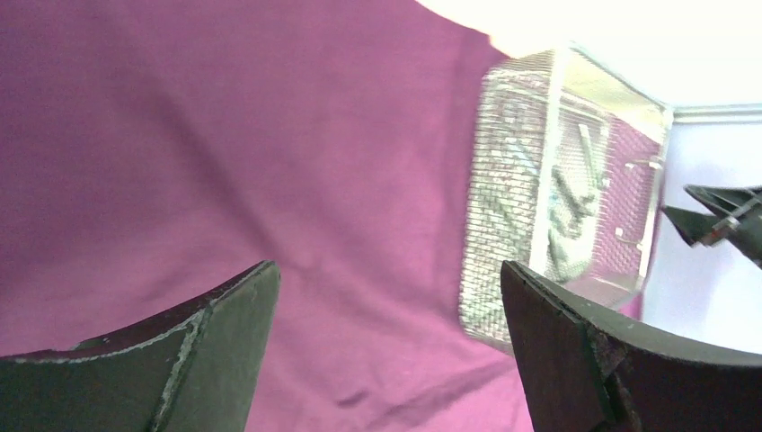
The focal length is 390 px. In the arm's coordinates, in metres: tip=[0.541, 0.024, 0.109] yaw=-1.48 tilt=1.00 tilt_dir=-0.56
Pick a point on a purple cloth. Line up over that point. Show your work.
Purple cloth: at (236, 132)
Where the gripper would land: (278, 235)
Gap right in the image ≈ -0.021 m
Gap up in the image ≈ 0.054 m
Image right, in the arm's axes = (cos(yaw), sin(yaw)) = (cos(-1.48), sin(-1.48)) = (0.091, -0.996)
Image up, in the arm's axes = (-sin(yaw), cos(yaw)) = (0.996, 0.091)
Move = gap right × image right + gap up × image up = -0.021 × (0.091, -0.996) + 0.054 × (0.996, 0.091) = (0.052, 0.026) m
Goal = tip + move = (0.541, 0.024) + (0.052, 0.026) = (0.593, 0.050) m
Length of the move = √(0.052² + 0.026²) = 0.058 m
Already lined up (within 0.02 m)? 0.058 ≥ 0.02, so no
